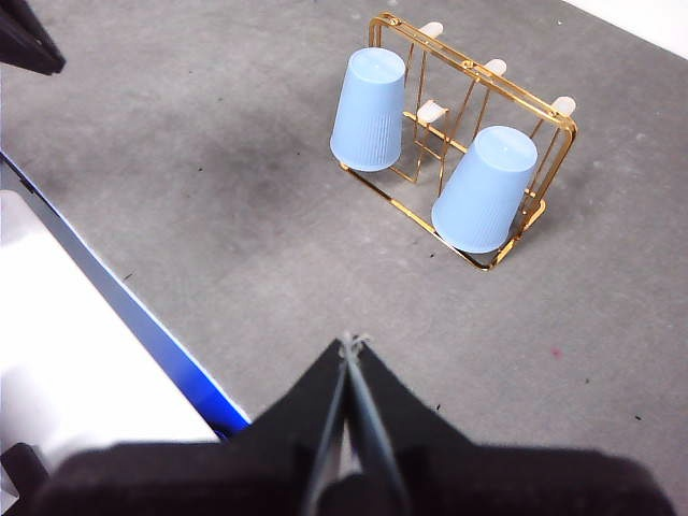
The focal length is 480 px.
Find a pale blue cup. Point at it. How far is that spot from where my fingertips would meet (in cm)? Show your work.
Where the fingertips would meet: at (356, 372), depth ≈ 12.3 cm
Pale blue cup: at (367, 133), depth ≈ 49.6 cm
Forward = object depth - fingertip depth = 49.6 - 12.3 = 37.3 cm
Right of the fingertips ≈ 1.4 cm
Down from the fingertips ≈ -15.5 cm
Total distance = sqrt(forward^2 + right^2 + down^2) = sqrt(37.3^2 + 1.4^2 + (-15.5)^2) = 40.4 cm
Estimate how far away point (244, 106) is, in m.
0.640
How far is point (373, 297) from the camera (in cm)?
50.8
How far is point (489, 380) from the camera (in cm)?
46.7
